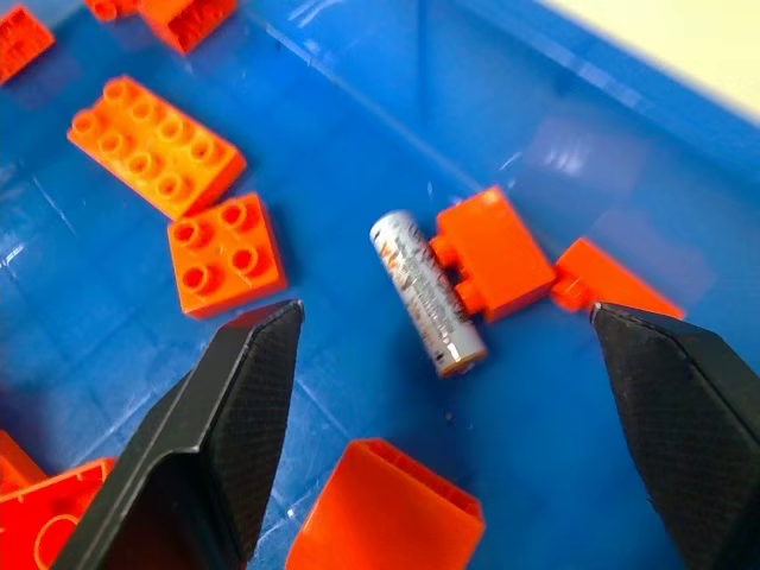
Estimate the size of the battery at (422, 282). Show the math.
Physical size ≈ 4.7 cm
Endpoints: (388, 213), (466, 369)
Apparent size = √((466 - 388)² + (369 - 213)²) = 174 px
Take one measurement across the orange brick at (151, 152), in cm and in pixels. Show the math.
Physical size ≈ 3.0 cm
Endpoints: (127, 183), (182, 113)
Apparent size = √((182 - 127)² + (183 - 113)²) = 89 px
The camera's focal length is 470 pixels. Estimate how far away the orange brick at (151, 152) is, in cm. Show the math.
Depth = focal length · physical size / apparent size = 470 · 3.0 / 89 = 15.8 cm
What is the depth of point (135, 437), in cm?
6.0
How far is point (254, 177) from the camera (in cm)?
15.4
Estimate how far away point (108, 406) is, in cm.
13.4
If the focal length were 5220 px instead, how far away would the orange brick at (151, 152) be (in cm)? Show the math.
Depth = focal length · physical size / apparent size = 5220 · 3.0 / 89 = 176.0 cm
